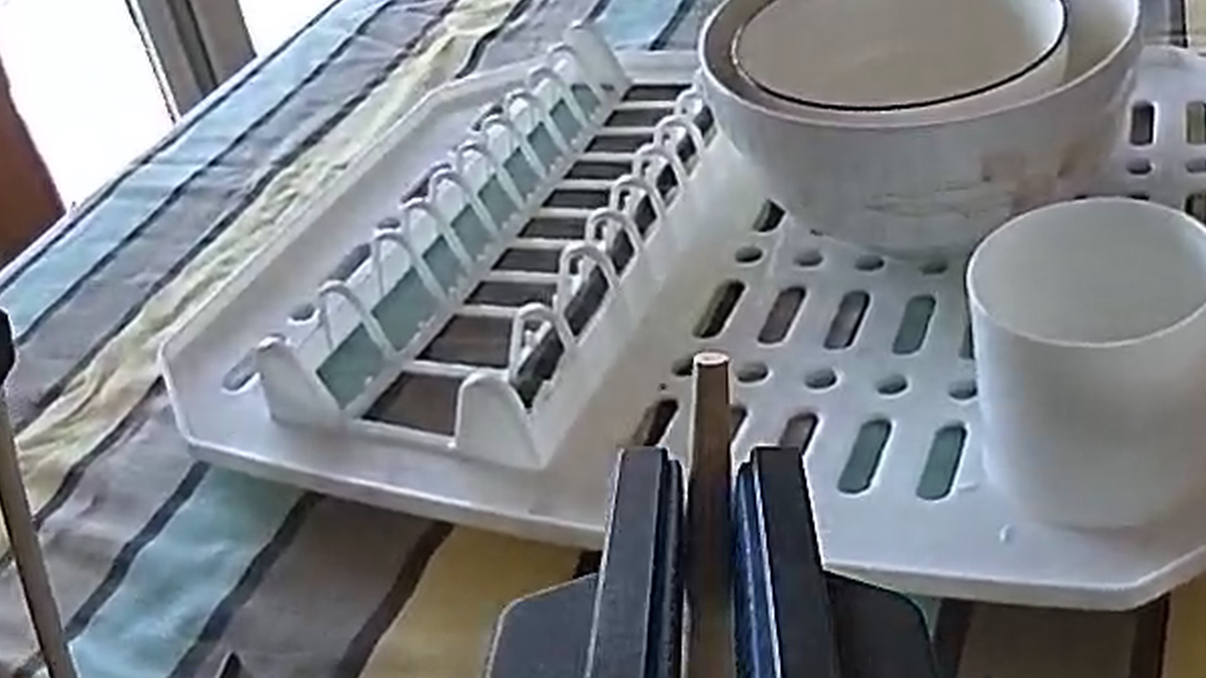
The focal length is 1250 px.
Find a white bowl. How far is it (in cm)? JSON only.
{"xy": [908, 182], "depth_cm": 37.8}
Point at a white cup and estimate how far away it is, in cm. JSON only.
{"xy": [1100, 301], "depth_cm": 32.3}
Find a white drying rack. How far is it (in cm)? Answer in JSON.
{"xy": [495, 311], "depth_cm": 44.7}
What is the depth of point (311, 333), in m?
0.419
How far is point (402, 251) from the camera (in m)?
0.457
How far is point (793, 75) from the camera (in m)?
0.446
